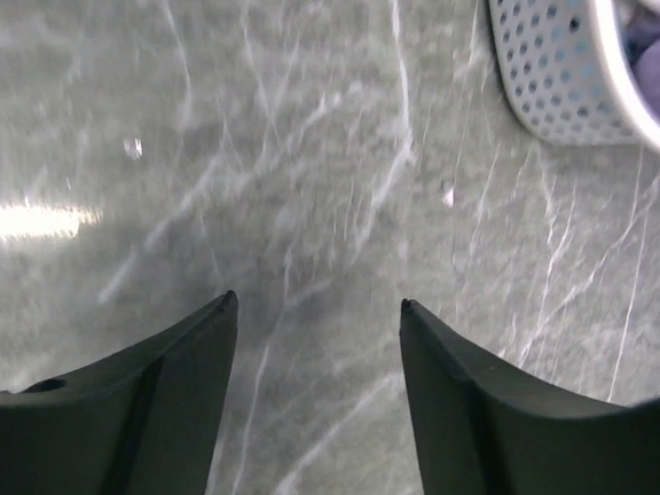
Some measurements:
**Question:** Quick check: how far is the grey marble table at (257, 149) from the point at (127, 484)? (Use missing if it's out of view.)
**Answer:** approx 17.0 cm

